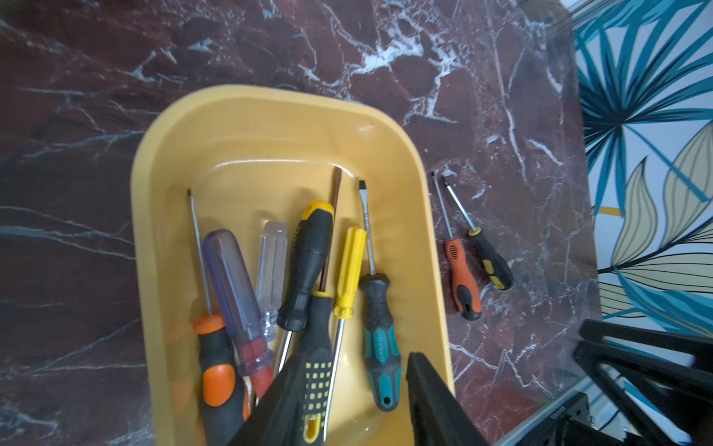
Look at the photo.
### Tell me whether the shallow yellow plastic storage box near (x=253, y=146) or the long screwdriver near (x=382, y=355) is closer to the end effector's fingertips.
the long screwdriver

